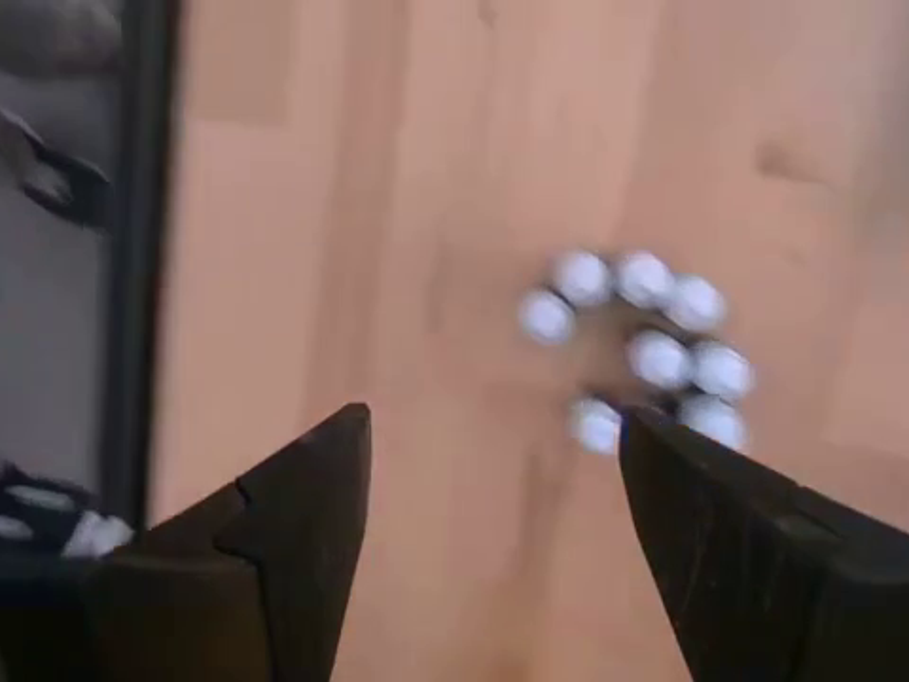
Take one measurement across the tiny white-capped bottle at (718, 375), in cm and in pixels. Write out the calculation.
Actual size ~ 1.6 cm
Edge pixels: (710, 392), (731, 350)
Apparent size = sqrt((731 - 710)**2 + (392 - 350)**2) = 47 px
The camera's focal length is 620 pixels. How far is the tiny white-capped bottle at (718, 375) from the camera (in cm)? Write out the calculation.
Depth = focal length * actual size / apparent size = 620 * 1.6 / 47 = 21.1 cm
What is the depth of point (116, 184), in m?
0.259
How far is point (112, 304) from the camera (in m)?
0.270
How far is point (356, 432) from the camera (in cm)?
9.2
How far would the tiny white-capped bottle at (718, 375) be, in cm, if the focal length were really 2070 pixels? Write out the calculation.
Depth = focal length * actual size / apparent size = 2070 * 1.6 / 47 = 70.5 cm
